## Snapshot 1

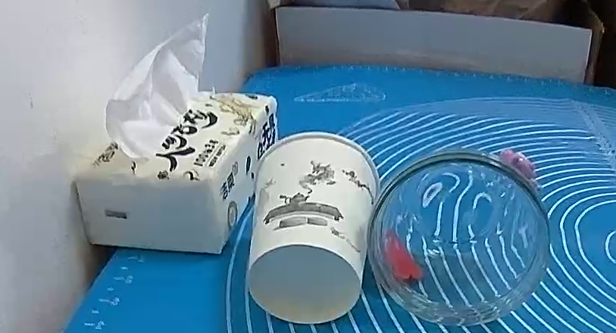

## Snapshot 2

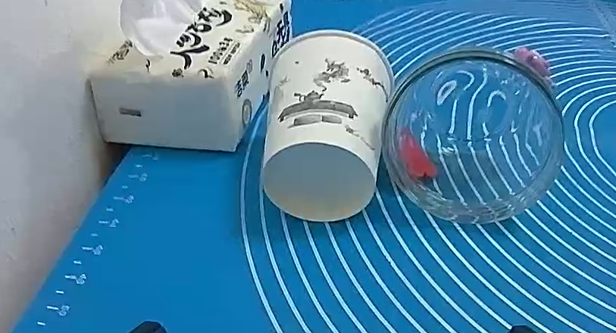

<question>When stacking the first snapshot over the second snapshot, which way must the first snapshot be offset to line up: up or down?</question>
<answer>up</answer>
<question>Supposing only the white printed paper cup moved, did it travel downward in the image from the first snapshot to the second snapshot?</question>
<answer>no</answer>
